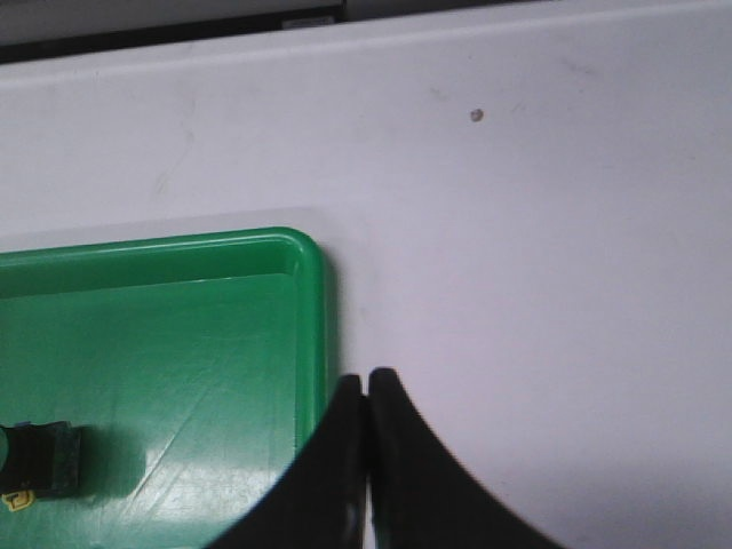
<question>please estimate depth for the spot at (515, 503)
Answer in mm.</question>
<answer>Measured from the camera, the spot at (515, 503) is 284 mm away.</answer>
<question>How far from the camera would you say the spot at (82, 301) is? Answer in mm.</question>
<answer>The distance from the camera to the spot at (82, 301) is 356 mm.</answer>
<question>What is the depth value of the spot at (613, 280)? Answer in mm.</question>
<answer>In camera coordinates, the spot at (613, 280) has a depth of 326 mm.</answer>
